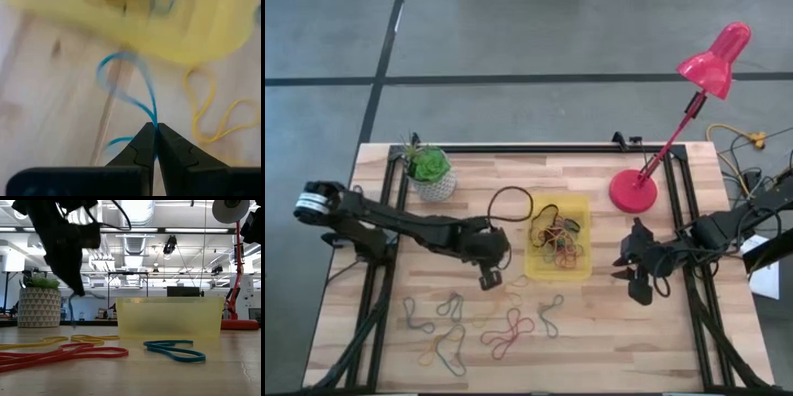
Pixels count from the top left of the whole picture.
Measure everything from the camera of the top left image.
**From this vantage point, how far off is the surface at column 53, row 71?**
roughly 187 millimetres

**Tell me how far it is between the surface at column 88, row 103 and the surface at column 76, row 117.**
roughly 19 millimetres

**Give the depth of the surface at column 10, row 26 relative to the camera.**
roughly 193 millimetres

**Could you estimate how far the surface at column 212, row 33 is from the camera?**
roughly 190 millimetres

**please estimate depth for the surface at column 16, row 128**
roughly 180 millimetres

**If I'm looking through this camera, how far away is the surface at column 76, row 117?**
roughly 181 millimetres

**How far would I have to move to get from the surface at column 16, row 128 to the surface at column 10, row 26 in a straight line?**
roughly 109 millimetres

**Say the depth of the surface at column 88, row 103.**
roughly 182 millimetres

